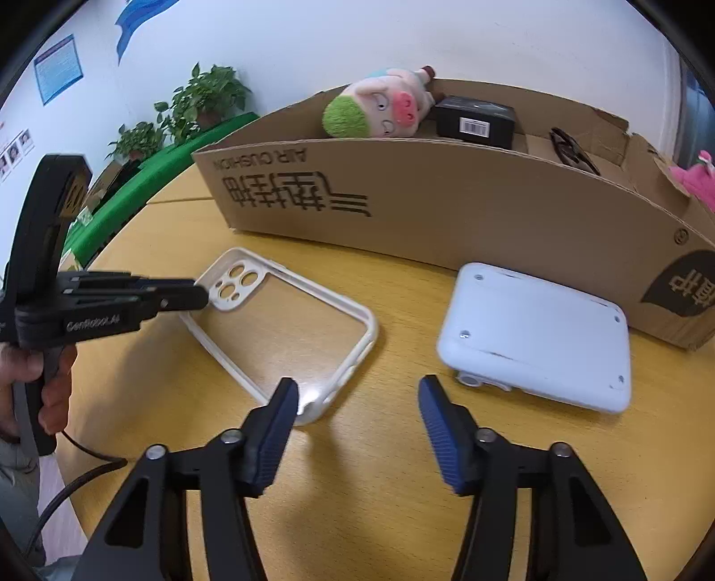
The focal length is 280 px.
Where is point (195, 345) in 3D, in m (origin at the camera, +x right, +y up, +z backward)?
(-0.114, -0.025, -0.168)

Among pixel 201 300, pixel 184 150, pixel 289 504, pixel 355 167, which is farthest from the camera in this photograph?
pixel 184 150

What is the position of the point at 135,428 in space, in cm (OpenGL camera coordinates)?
(-15.8, -8.5, -13.4)

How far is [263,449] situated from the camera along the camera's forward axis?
7.1 centimetres

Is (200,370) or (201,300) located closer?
(200,370)

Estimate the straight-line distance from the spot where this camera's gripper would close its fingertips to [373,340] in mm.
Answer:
26

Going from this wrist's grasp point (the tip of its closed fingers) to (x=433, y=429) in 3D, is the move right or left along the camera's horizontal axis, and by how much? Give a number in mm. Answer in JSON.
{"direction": "right", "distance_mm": 26}

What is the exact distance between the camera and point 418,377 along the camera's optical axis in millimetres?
129

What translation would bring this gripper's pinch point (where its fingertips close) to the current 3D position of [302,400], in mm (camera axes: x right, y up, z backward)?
(-29, -9, -2)

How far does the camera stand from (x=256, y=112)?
3.190 feet

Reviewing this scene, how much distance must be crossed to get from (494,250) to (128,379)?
27.5 cm

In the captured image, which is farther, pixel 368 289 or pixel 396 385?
pixel 368 289

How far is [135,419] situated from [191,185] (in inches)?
16.76

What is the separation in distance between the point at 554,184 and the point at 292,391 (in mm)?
138

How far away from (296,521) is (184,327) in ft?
0.52

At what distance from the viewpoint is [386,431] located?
0.12 m

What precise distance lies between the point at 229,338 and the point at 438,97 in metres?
0.42

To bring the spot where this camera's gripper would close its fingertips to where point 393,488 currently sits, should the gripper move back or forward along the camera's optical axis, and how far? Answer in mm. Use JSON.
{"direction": "back", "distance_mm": 30}

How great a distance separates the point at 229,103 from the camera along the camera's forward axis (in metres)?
0.84

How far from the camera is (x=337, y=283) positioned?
0.575ft

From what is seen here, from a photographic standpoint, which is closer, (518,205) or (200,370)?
(518,205)

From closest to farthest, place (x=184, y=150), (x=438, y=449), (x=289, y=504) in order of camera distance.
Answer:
(x=438, y=449)
(x=289, y=504)
(x=184, y=150)

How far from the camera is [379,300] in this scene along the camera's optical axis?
0.529 feet

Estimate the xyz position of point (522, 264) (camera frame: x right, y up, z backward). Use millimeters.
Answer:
(88, 24, -126)

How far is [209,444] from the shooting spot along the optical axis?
2.60 inches

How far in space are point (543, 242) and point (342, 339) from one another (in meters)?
0.12

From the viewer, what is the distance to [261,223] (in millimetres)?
210
